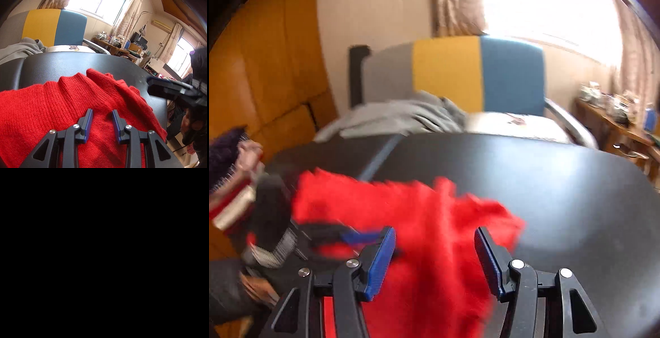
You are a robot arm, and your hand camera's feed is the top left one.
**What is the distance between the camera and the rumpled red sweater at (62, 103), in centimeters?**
~11.8cm

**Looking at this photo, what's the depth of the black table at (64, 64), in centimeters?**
~25.7cm

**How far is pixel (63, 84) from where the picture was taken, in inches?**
~5.7in

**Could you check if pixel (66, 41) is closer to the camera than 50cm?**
No

